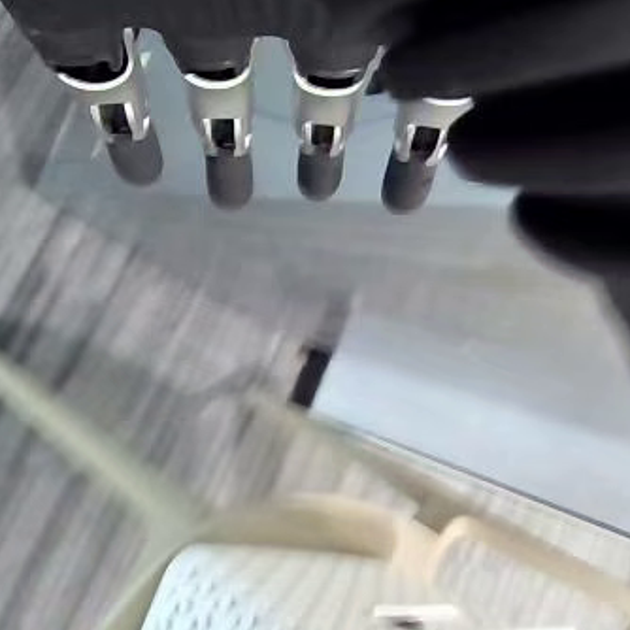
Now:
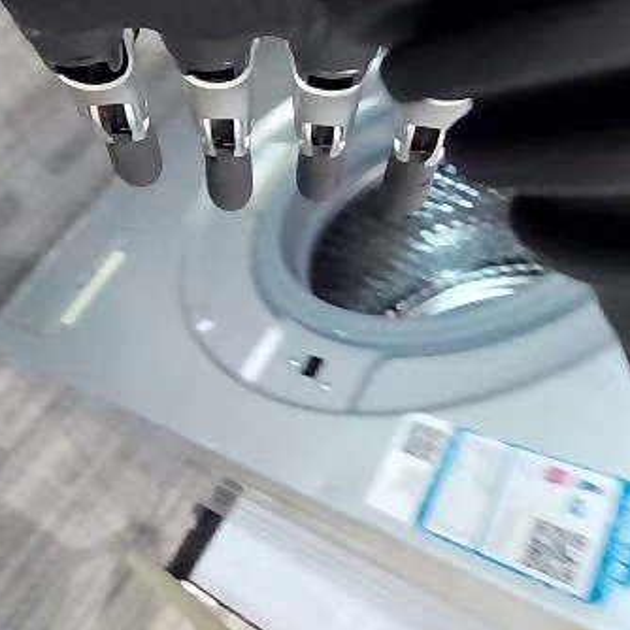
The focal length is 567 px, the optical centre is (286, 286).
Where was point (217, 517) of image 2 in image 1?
[325, 354]
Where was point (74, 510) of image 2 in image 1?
[183, 357]
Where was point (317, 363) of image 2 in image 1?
hidden
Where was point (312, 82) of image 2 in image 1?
on the gripper
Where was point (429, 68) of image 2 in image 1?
on the gripper
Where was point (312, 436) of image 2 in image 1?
hidden
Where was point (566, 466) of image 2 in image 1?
out of view
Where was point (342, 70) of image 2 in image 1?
on the gripper
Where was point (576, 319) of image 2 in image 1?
out of view
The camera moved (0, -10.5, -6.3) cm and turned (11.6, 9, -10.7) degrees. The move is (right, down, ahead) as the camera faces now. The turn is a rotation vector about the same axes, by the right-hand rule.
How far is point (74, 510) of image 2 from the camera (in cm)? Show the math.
Same point in image 1: (183, 357)
Lens distortion: small
Corrected for the turn = (183, 357) rotated by (-11.6, -9, 10.7) degrees = (57, 452)
Disparity in y = 452 − 510 = -58 px
Pixels from centre = 452 − 286 = 166 px
Depth = (focal length × move down − pixels from centre × move ahead) / disparity = (567 × (-10.5) − 166 × (-6.3)) / (-58) = (-5953.5 − (-1045.8)) / (-58) = -4907.7 / (-58) = 84.6 cm
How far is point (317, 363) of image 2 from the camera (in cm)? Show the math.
Same point in image 1: hidden, so can't triangulate
Depth ≈ 38.1 cm
